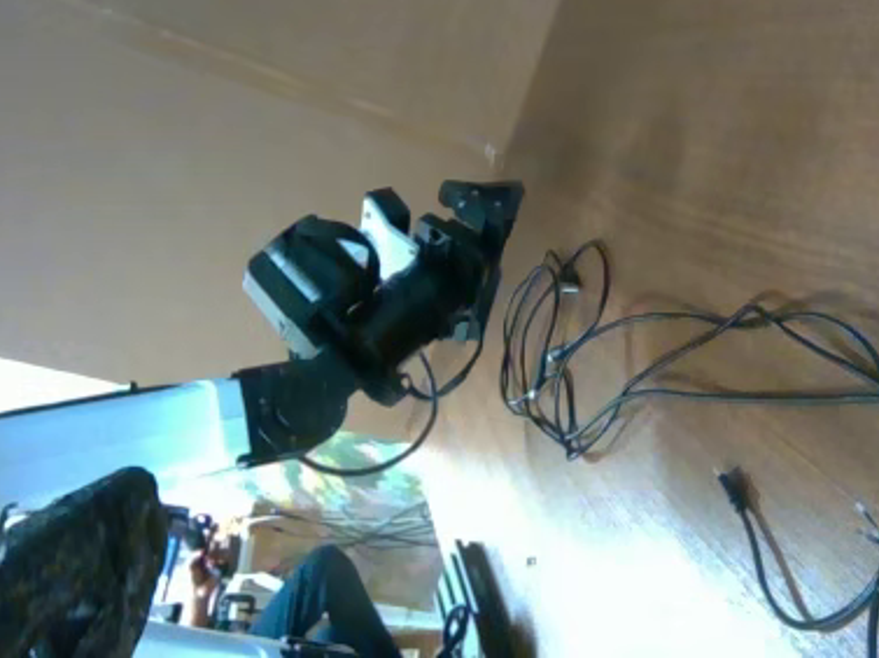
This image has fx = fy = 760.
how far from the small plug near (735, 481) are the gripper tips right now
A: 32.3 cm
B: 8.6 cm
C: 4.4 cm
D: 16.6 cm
A
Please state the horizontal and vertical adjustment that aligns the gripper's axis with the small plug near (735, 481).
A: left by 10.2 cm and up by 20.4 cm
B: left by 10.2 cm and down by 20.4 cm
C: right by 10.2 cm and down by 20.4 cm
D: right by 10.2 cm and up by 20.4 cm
C
